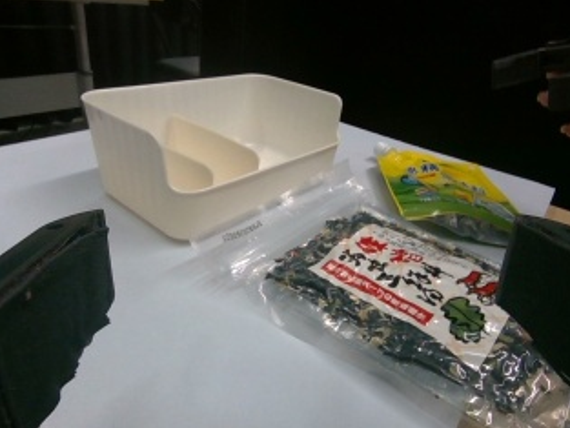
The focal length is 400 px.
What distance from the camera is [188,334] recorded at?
23.6 cm

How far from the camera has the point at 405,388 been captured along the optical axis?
22.4cm

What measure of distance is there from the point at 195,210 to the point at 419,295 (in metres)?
0.169

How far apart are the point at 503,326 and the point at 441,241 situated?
0.431ft

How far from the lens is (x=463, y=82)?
759 mm

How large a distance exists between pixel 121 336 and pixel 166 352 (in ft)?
0.099

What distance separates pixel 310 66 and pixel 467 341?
37.26 inches

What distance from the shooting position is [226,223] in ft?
1.101

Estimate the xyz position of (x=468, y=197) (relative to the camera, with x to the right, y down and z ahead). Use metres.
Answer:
(0.185, -0.017, 0.406)

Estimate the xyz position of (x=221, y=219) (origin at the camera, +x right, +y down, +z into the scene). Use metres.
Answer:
(-0.053, 0.004, 0.327)

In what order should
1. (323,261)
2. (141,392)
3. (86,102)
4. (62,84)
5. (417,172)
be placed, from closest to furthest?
(141,392)
(323,261)
(86,102)
(417,172)
(62,84)

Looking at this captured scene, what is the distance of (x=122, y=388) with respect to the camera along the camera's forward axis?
0.199m

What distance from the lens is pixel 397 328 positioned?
0.240m

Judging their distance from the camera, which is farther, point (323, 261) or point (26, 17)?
point (26, 17)

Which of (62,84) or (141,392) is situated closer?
(141,392)

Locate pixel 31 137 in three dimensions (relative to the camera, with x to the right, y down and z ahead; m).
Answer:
(-1.281, -0.388, 1.935)

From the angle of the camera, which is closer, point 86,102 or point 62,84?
point 86,102

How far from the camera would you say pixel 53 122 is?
6.590 feet

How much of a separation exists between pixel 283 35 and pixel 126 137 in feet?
3.174

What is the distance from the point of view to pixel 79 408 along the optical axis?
0.611 feet

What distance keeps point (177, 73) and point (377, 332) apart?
1831mm

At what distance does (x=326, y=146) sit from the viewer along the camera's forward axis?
40.9 cm

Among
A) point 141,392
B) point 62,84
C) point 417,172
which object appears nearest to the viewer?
point 141,392
